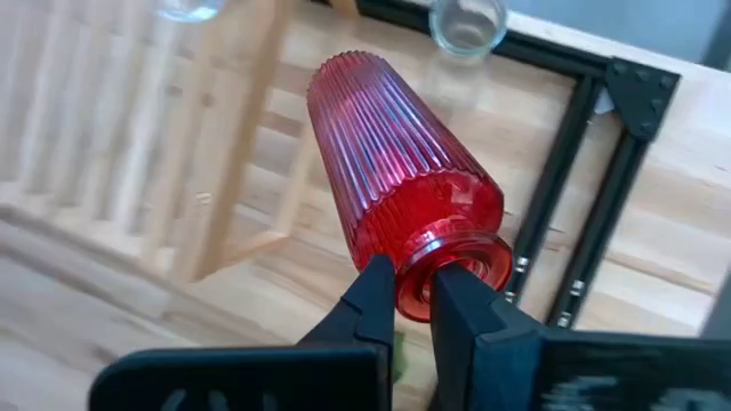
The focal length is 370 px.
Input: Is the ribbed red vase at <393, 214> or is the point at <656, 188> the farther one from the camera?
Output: point at <656, 188>
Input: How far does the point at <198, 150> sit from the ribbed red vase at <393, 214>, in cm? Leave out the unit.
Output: 18.4
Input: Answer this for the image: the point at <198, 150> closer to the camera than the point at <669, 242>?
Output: Yep.
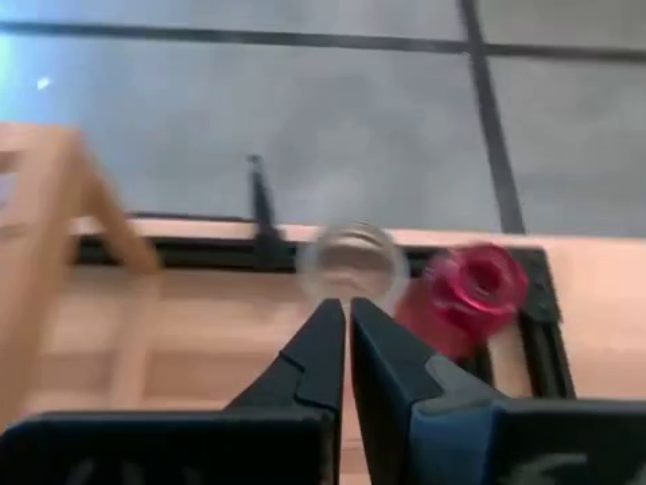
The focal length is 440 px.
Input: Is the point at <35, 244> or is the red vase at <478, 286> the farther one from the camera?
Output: red vase at <478, 286>
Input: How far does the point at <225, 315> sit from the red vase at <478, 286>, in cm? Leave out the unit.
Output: 18.9
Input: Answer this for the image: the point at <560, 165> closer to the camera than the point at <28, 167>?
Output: Nope.
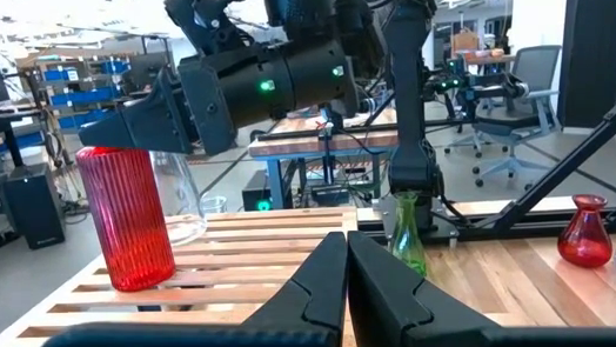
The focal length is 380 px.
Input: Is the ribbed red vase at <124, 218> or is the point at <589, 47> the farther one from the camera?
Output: point at <589, 47>
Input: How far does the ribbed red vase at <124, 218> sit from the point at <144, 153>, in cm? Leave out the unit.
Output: 5.3
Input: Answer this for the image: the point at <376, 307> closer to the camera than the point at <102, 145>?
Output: Yep.
